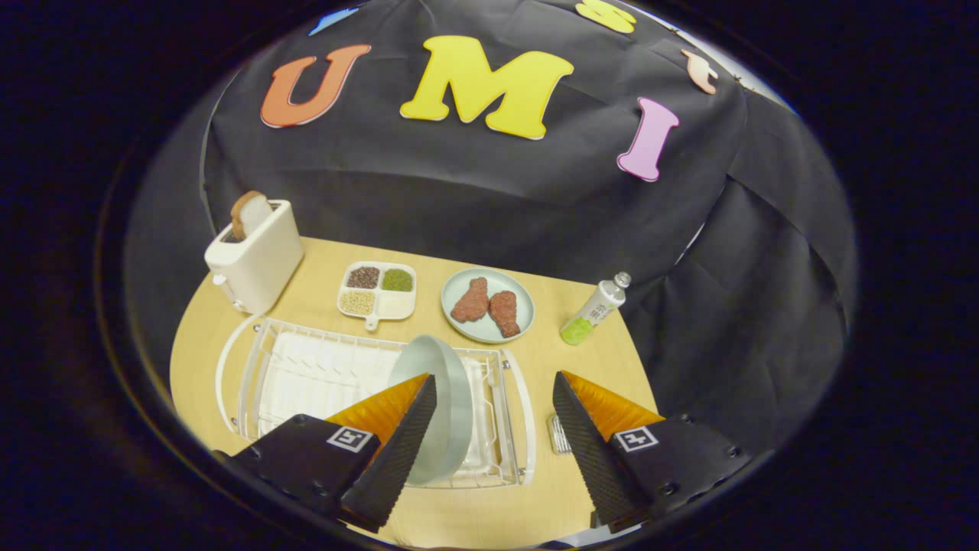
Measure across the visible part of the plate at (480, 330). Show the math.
Physical span ≈ 20.4 cm
Opposite edges: (442, 305), (533, 305)
Span in the image = 533 - 442 = 91 px
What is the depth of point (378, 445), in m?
0.07
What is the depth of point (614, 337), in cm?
57.6
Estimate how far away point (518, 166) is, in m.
0.54
